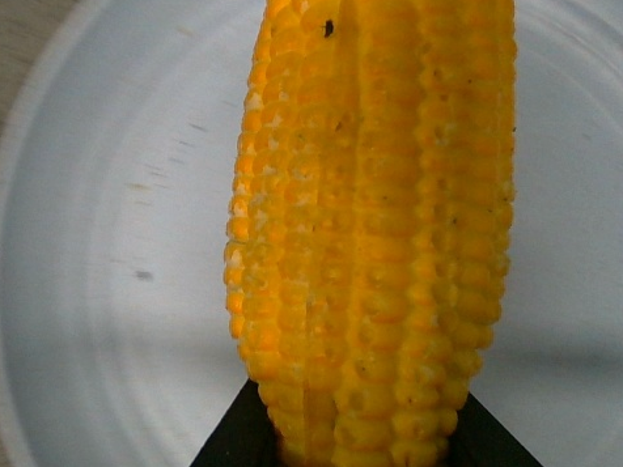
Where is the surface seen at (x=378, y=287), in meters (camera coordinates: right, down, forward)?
(0.009, 0.007, 0.071)

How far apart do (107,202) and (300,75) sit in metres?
0.093

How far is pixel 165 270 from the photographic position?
152 millimetres

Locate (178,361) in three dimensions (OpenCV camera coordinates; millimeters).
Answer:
(-39, 37, 149)

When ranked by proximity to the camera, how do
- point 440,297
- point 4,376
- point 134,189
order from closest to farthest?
1. point 440,297
2. point 4,376
3. point 134,189

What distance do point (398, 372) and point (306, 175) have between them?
30 mm

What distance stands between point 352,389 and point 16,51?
0.164 metres

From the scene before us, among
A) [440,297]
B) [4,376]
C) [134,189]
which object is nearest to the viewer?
[440,297]

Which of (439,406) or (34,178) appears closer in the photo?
(439,406)

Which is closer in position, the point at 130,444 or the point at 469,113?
the point at 469,113

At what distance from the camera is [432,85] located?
7.4 cm

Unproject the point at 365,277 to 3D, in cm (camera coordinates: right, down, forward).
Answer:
(0.7, 0.6, 7.1)

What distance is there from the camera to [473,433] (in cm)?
7.5

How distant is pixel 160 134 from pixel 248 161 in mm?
78

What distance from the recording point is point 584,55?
14.8cm

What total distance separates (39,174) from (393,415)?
115mm

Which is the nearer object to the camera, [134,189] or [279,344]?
[279,344]

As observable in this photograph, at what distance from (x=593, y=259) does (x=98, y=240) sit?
0.459 ft

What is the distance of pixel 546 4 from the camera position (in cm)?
14.7

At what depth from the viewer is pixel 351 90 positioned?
7.5 cm

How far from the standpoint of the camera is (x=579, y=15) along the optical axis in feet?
0.480

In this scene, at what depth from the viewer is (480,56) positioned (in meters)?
0.078

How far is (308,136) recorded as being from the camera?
0.248 feet
